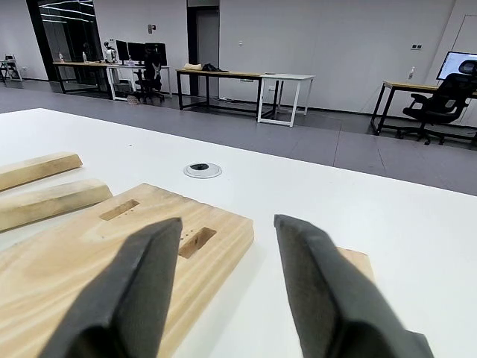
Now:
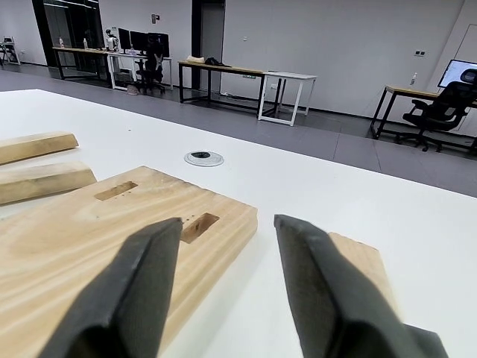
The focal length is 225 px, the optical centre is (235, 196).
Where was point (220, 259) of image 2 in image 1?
[218, 272]
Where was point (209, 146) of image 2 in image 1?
[207, 158]
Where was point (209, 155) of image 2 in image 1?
[207, 166]
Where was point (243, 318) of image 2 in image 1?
[241, 327]
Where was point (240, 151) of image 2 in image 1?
[237, 161]
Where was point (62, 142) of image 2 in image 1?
[67, 163]
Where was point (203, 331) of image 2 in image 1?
[203, 341]
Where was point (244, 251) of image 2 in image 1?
[242, 262]
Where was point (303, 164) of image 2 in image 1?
[299, 170]
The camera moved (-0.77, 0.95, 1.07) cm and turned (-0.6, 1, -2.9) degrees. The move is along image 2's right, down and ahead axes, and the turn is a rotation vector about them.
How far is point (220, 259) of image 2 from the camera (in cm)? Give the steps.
Same point in image 1: (218, 272)
Lens distortion: small
With the camera's turn undone = (218, 272) rotated by (0.6, -1, 2.9) degrees = (210, 268)
Shift in x = 210 - 220 = -10 px
Pixels from centre = 210 - 235 = -25 px
Depth = (focal length × move right - pixels from centre × move ahead) / shift = (225 × (-0.77) - (-25) × 1.07) / (-10) = (-173.25 - (-26.75)) / (-10) = -146.5 / (-10) = 14.7 cm
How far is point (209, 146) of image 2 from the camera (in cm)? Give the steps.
Same point in image 1: (207, 158)
Lens distortion: small
With the camera's turn undone = (207, 158) rotated by (0.6, -1, 2.9) degrees = (205, 154)
Shift in y = 154 - 146 = 8 px, too small to triangulate
Depth ≈ 37.5 cm
